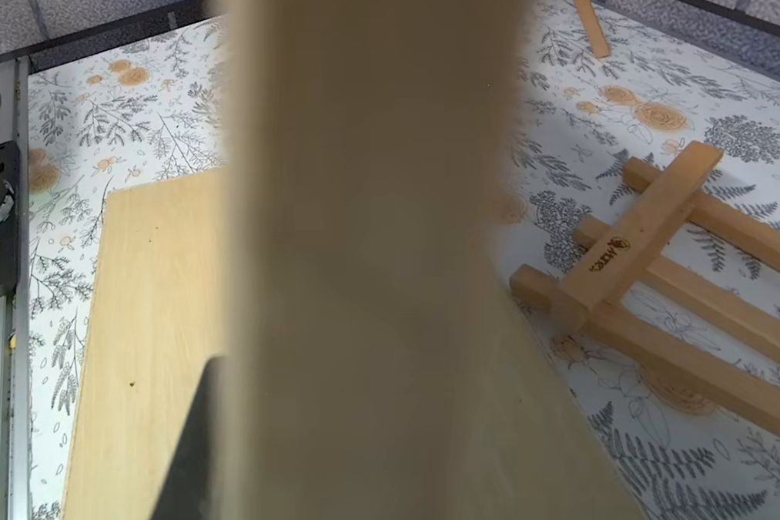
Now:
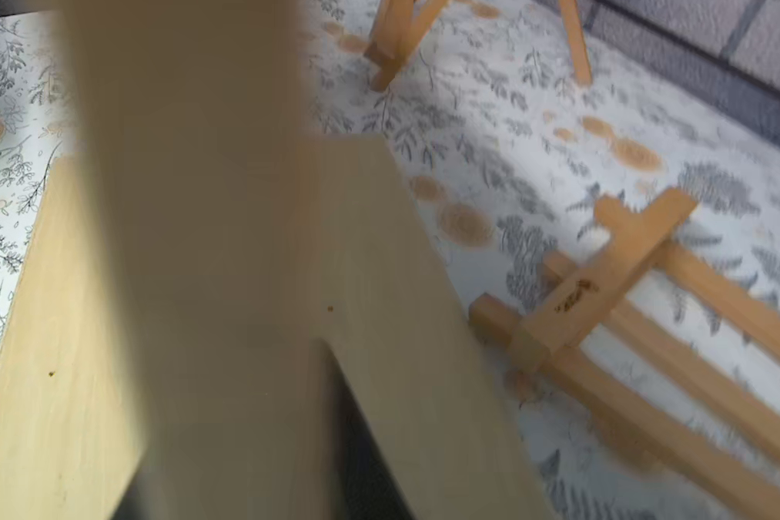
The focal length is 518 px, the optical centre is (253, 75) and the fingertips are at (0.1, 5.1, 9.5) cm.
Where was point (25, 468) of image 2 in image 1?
[120, 466]
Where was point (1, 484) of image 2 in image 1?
[101, 485]
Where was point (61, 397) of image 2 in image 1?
[143, 403]
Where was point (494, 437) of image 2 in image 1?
[548, 400]
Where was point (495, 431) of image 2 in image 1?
[548, 394]
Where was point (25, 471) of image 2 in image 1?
[120, 469]
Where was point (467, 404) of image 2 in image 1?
[518, 368]
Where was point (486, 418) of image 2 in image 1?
[538, 383]
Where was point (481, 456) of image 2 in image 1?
[536, 413]
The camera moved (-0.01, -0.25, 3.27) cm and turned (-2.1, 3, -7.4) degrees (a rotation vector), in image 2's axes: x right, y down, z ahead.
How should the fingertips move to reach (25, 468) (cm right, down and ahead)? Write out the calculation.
In image 1: (120, 466)
Lens distortion: small
Without the rotation = (120, 466) rotated by (2.1, -3, 7.4) degrees = (47, 422)
Shift in y = 422 - 468 = -46 px
Pixels from centre = 422 - 75 = 347 px
Depth = (focal length × move down - pixels from centre × move ahead) / shift = (518 × (-0.25) - 347 × 3.27) / (-46) = (-129.5 - 1134.69) / (-46) = -1264.19 / (-46) = 27.5 cm
Right of the camera ≈ -12.1 cm
Down from the camera ≈ 19.5 cm
Offset = (right, down, depth) - fingertips = (-12.1, 19.5, 27.5) - (0.1, 5.1, 9.5) = (-12.2, 14.4, 18.0) cm
Between the fingers? no
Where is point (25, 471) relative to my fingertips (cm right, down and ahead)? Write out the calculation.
In image 1: (120, 469)
Lens distortion: small
Without the rotation = (120, 469) rotated by (2.1, -3, 7.4) degrees = (46, 425)
Shift in y = 425 - 471 = -46 px
Pixels from centre = 425 - 75 = 350 px
Depth = (focal length × move down - pixels from centre × move ahead) / shift = (518 × (-0.25) - 350 × 3.27) / (-46) = (-129.5 - 1144.5) / (-46) = -1274 / (-46) = 27.7 cm
Right of the camera ≈ -12.3 cm
Down from the camera ≈ 19.8 cm
Offset = (right, down, depth) - fingertips = (-12.3, 19.8, 27.7) - (0.1, 5.1, 9.5) = (-12.4, 14.7, 18.2) cm
Between the fingers? no
